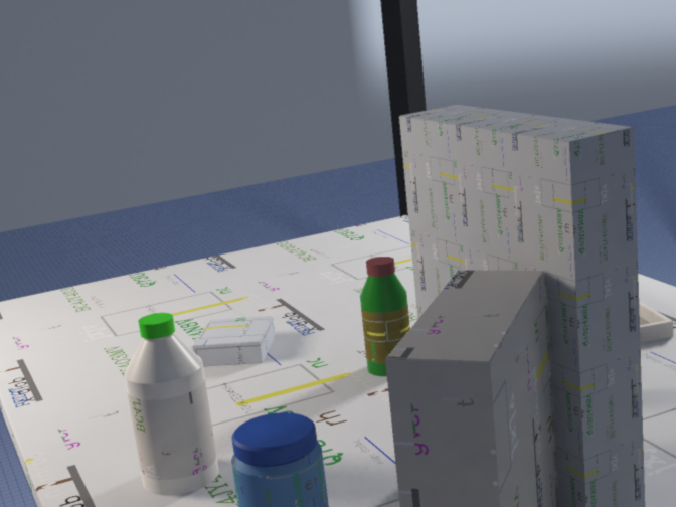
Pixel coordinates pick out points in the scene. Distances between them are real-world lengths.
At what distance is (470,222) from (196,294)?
29.62 inches

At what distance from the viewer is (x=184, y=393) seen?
36.46 inches

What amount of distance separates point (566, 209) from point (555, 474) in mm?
205

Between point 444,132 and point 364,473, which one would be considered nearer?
point 444,132

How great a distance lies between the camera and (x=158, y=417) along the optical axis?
92.6 centimetres

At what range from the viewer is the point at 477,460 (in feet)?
2.032

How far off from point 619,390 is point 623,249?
0.102 m

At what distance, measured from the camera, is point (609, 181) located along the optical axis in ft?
2.350

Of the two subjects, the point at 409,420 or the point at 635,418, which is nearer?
the point at 409,420

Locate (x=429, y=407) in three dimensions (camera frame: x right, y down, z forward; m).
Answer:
(0.052, 0.088, 0.620)

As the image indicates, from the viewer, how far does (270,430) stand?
0.791 m

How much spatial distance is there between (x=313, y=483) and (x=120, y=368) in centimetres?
52.9

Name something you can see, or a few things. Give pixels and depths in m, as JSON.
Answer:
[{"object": "bottle", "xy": [382, 313], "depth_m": 1.126}, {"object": "box", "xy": [563, 231], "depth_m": 0.717}, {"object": "jar", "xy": [279, 463], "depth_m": 0.766}]

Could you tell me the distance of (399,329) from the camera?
1.135m

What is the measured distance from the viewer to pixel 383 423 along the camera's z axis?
1.038 meters

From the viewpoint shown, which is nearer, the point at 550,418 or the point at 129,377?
the point at 550,418

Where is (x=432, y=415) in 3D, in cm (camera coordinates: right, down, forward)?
(5.4, 9.3, 62.1)

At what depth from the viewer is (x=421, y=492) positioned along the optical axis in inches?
25.14
